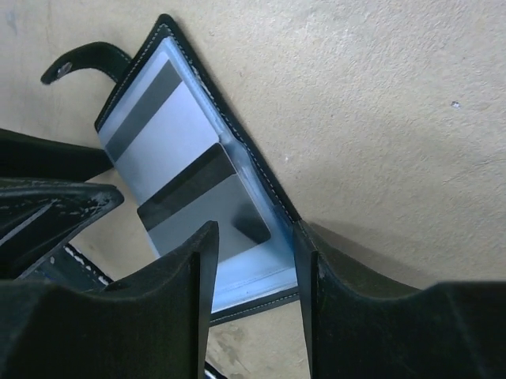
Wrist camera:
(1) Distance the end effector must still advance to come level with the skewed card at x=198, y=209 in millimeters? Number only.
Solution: 22
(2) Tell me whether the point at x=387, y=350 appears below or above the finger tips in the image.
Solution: below
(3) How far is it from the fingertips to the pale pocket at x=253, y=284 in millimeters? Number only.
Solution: 42
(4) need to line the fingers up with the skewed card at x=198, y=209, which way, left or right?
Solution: left
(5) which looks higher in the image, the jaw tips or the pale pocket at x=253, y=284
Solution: the jaw tips
